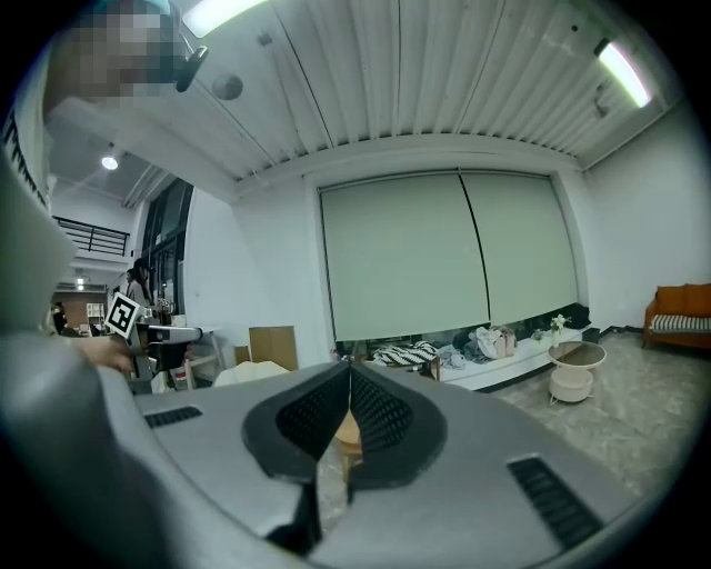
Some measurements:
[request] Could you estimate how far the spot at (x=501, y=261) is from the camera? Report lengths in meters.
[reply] About 1.58 metres.
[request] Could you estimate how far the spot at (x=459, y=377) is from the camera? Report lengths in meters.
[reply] About 1.41 metres.
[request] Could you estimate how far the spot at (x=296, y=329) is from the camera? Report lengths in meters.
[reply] About 1.70 metres.
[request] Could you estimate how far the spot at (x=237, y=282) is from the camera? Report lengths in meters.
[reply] About 1.86 metres.
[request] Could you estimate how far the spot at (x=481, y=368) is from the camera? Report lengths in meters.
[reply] About 1.37 metres.
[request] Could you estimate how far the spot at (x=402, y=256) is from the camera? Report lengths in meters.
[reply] About 1.76 metres.
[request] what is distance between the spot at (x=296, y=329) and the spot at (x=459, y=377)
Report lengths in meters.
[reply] About 1.77 metres.
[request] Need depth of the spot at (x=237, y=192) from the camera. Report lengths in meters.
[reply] About 1.85 metres.
